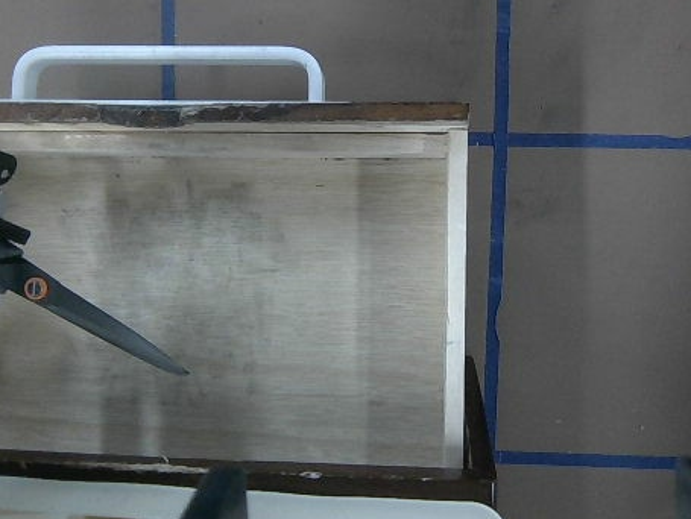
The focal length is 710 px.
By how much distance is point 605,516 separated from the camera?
0.53 m

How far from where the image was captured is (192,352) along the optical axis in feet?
1.37

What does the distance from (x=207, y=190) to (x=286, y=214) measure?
0.05 metres

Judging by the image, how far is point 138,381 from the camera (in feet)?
1.39

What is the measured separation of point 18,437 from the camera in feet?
1.43

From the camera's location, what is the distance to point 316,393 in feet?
1.35

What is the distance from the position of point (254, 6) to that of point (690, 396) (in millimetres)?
427

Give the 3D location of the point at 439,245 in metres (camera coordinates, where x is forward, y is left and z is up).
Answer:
(0.398, -0.053, 0.008)

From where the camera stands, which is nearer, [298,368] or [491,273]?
[298,368]

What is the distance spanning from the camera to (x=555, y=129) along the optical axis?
0.49m

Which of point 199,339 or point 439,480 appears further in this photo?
point 199,339

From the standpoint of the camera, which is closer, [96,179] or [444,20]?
[96,179]

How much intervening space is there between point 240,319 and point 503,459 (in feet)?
0.80

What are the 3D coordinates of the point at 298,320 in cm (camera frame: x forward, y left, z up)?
(41.0, 2.7, -3.5)

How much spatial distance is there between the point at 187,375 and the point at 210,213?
9.4 centimetres

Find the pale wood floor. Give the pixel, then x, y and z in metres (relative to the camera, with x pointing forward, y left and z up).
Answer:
(265,278), at (0.412, 0.046, -0.011)

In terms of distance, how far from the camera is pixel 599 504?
0.53 meters

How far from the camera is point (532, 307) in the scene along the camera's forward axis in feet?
1.68
